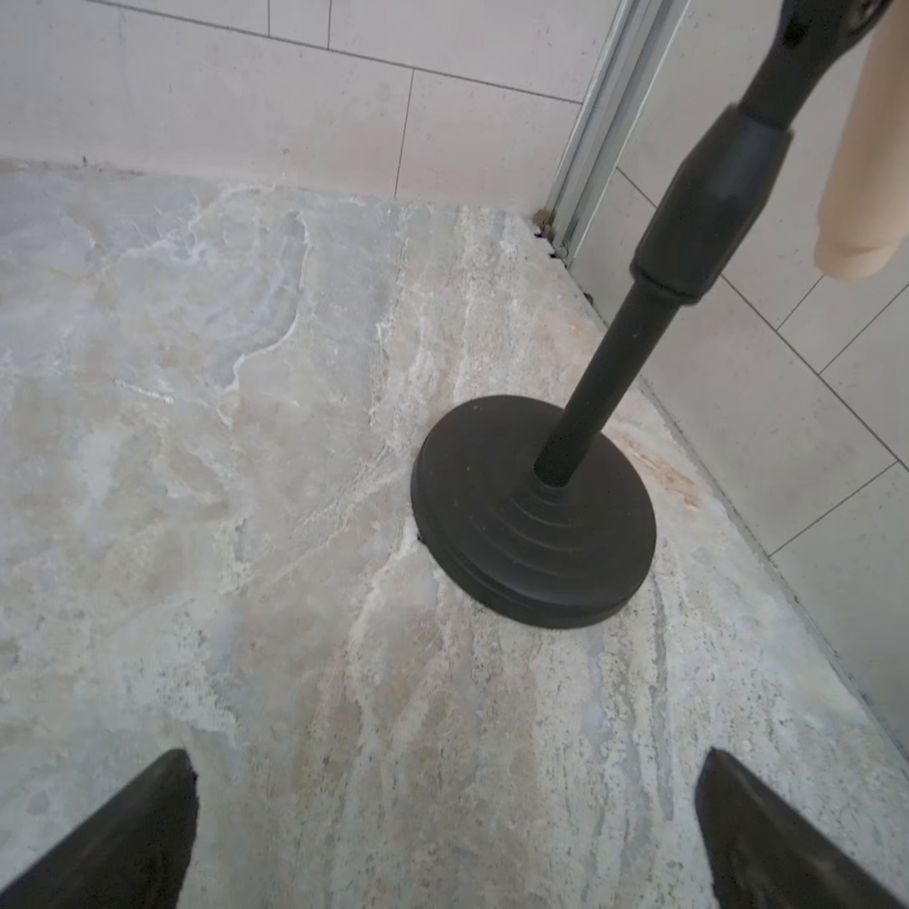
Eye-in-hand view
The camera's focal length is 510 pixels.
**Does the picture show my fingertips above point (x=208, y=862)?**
yes

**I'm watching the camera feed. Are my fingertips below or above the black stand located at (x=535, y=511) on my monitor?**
below

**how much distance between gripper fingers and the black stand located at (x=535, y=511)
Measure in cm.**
about 14 cm

